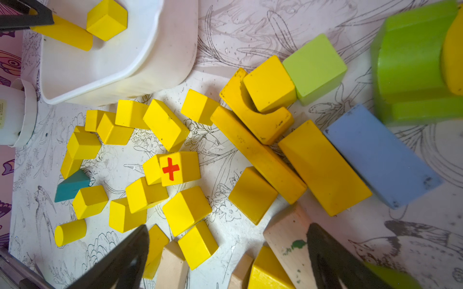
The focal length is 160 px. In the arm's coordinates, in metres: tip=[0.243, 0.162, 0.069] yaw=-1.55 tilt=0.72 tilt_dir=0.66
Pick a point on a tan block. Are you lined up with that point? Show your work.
Tan block: pixel (288, 232)
Going straight down, the gripper lands at: (248, 216)
Error right in the image ≈ 0.029 m
Error up in the image ≈ -0.006 m
Image right, in the arm's axes = (cos(yaw), sin(yaw)) = (cos(-1.55), sin(-1.55)) = (0.021, -1.000)
Image up, in the arm's axes = (-sin(yaw), cos(yaw)) = (1.000, 0.021)
Move = error right × image right + error up × image up = 0.029 × (0.021, -1.000) + (-0.006) × (1.000, 0.021) = (-0.005, -0.029) m
New position = tip + move = (0.243, 0.162) + (-0.005, -0.029) = (0.238, 0.133) m
Distance to move = √((-0.005)² + (-0.029)²) = 0.029 m
Lined up (within 0.02 m)? 0.029 ≥ 0.02, so no
